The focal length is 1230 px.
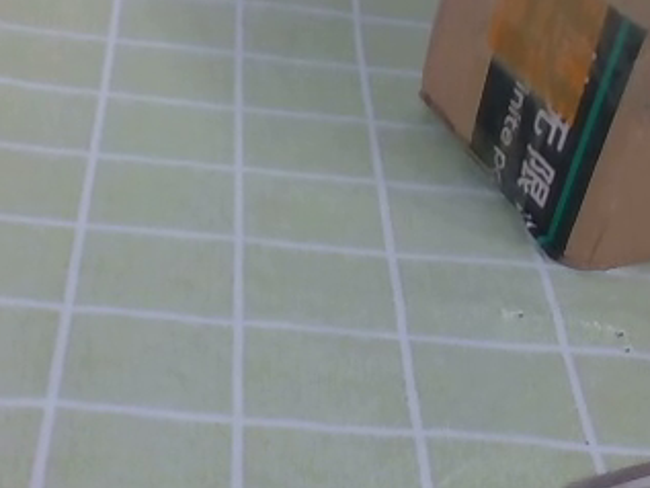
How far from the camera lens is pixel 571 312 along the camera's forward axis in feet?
1.232

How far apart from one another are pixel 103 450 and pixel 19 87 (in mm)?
176

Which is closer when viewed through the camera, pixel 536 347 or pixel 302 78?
pixel 536 347

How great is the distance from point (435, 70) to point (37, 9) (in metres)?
0.155

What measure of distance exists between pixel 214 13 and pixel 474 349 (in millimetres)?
207

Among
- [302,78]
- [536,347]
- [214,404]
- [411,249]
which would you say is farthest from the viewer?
[302,78]

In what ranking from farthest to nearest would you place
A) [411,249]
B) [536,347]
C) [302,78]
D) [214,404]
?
[302,78] > [411,249] > [536,347] > [214,404]

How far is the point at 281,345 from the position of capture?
344 mm

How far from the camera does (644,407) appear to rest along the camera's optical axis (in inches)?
13.61

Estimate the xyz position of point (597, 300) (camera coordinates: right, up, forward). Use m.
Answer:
(0.084, -0.017, 0.383)

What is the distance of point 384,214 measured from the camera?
0.405m

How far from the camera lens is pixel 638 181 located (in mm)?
375

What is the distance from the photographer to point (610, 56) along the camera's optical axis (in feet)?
1.186

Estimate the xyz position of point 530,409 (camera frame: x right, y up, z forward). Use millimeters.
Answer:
(56, -45, 338)

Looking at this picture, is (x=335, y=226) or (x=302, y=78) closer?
(x=335, y=226)

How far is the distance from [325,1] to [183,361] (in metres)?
0.233

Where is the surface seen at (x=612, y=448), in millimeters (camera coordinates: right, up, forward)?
(77, -55, 331)

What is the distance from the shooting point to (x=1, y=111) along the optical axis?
0.420 metres

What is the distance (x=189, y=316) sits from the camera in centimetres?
34.9

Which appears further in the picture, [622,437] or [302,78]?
[302,78]

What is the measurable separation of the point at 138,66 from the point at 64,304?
13.9 centimetres

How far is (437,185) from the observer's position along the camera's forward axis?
42.3cm

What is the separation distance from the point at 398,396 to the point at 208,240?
0.273ft
